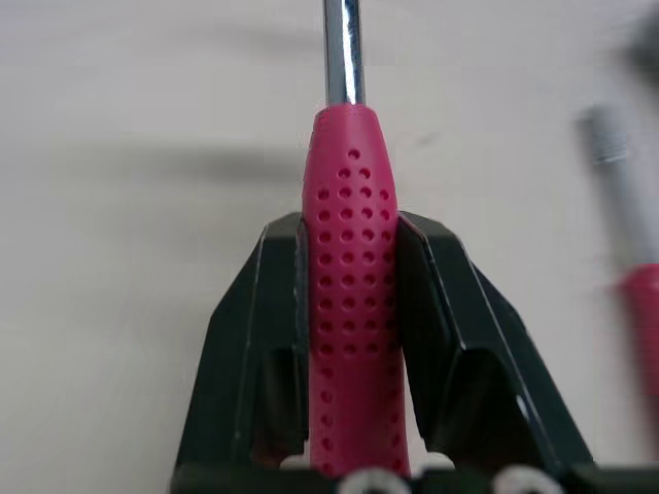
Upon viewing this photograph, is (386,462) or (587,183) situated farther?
(587,183)

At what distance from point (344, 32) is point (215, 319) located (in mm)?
72

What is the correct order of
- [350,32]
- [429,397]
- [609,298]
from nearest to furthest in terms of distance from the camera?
[429,397], [350,32], [609,298]

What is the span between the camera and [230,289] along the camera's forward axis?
2.59 inches

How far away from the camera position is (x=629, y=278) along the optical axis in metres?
0.155

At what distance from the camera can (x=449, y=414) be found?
0.063 metres

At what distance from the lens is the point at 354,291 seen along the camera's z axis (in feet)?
0.261

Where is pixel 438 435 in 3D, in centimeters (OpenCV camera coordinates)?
(1.8, 3.1, 6.5)

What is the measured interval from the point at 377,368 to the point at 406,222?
0.030 m

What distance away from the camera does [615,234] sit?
167mm

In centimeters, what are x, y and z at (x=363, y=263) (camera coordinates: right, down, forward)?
(0.7, 0.3, 8.0)

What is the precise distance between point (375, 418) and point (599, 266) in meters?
0.129

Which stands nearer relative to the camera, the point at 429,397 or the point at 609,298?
the point at 429,397

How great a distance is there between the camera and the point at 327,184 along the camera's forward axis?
85mm

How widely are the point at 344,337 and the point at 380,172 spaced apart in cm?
3.5

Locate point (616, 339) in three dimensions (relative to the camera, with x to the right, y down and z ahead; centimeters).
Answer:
(10.2, 3.3, 14.0)

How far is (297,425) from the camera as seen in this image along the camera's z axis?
0.063 m

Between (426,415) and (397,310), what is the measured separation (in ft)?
0.070

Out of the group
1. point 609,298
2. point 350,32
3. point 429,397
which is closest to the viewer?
point 429,397

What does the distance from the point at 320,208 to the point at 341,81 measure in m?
0.032

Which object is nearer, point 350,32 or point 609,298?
point 350,32

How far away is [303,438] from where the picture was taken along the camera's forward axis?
65 mm

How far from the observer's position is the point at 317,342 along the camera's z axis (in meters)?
0.081
